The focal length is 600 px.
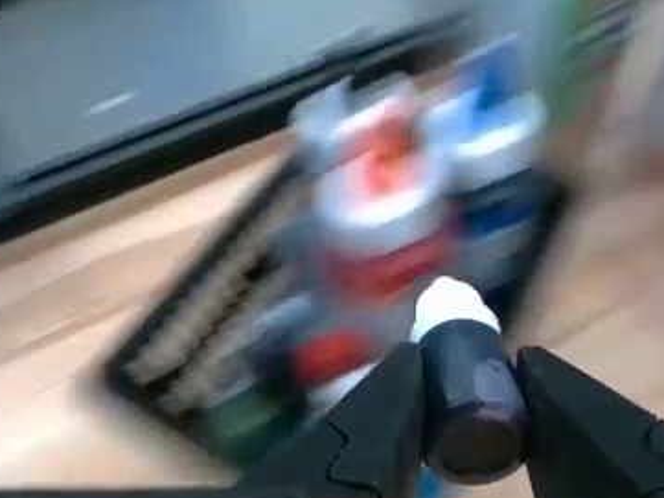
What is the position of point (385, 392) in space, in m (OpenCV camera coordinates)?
(0.008, 0.020, 0.083)

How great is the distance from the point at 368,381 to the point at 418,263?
91 mm

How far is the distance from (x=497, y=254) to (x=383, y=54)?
0.171 metres

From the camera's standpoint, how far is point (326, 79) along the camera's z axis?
324 mm

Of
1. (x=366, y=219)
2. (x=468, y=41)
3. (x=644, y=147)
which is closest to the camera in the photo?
(x=366, y=219)

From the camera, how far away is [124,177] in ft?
1.011

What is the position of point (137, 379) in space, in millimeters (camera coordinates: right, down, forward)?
(-60, 41, 196)

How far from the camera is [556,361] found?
93 mm

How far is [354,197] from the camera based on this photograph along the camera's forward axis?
167 millimetres

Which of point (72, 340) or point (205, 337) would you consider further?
point (72, 340)

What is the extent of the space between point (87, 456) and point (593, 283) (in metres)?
0.216

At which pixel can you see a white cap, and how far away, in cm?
[457,313], 11.0 cm

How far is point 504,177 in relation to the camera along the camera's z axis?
0.182 metres

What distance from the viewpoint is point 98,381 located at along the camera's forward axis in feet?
0.626

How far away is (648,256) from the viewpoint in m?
0.255

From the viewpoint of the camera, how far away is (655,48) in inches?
10.32

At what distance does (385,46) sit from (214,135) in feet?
0.352

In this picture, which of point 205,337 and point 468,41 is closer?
point 205,337
